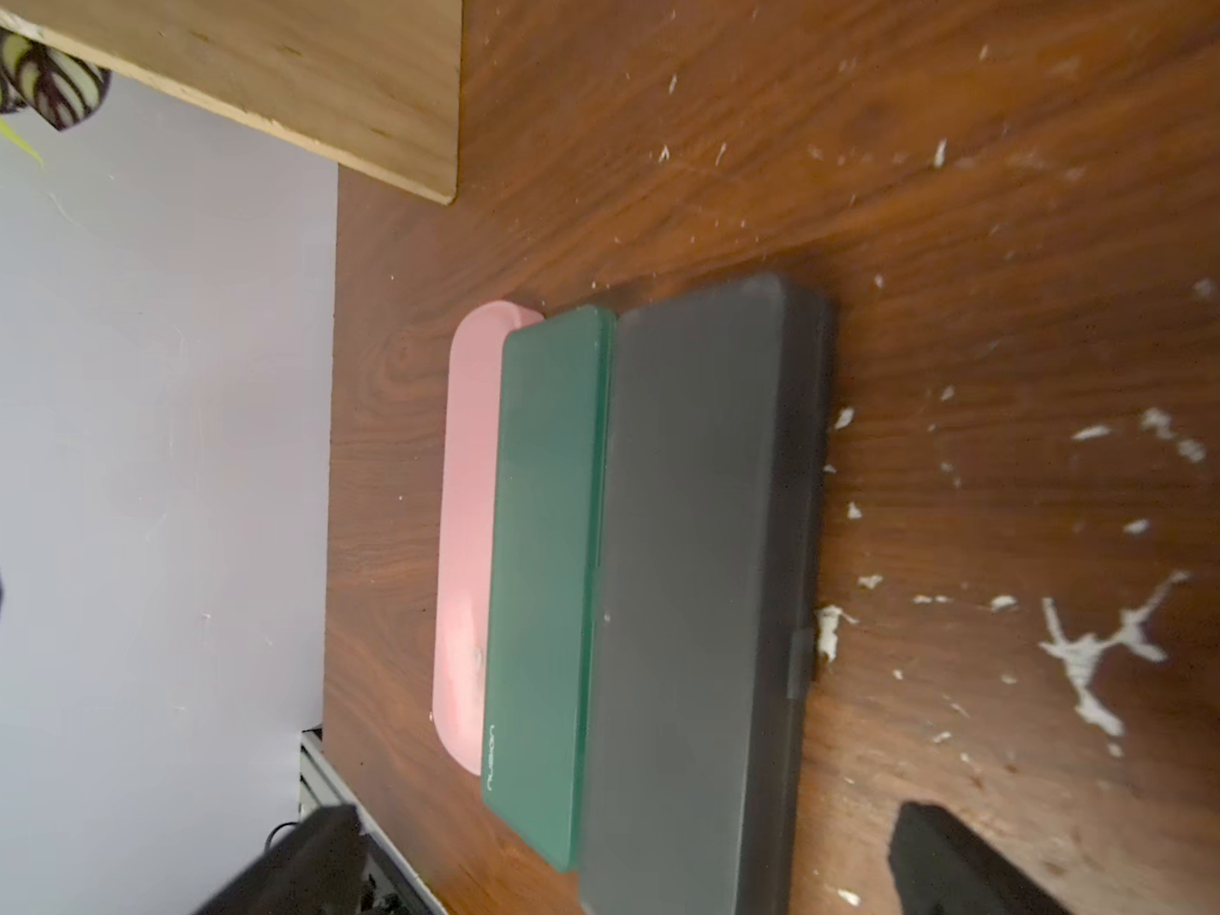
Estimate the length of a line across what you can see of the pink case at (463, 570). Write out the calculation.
True span ≈ 22.1 cm
Opposite edges: (440, 740), (501, 301)
Apparent span = √((501 - 440)² + (740 - 301)²) = 443 px
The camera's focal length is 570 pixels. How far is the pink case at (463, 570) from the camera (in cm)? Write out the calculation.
Depth = focal length · true span / apparent span = 570 · 22.1 / 443 = 28.4 cm
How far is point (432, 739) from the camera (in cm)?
36.8
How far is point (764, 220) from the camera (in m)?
0.19
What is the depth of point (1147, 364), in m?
0.12
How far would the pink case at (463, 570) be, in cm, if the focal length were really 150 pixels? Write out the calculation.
Depth = focal length · true span / apparent span = 150 · 22.1 / 443 = 7.5 cm
